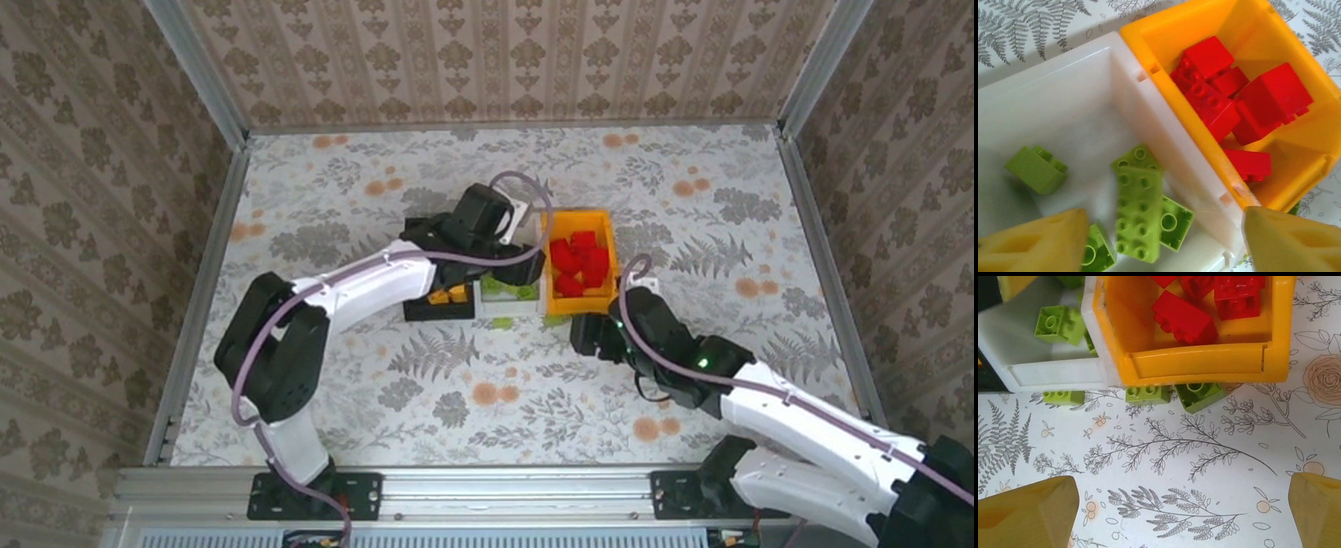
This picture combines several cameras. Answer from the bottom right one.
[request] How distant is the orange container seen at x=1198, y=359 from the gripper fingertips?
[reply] around 102 millimeters
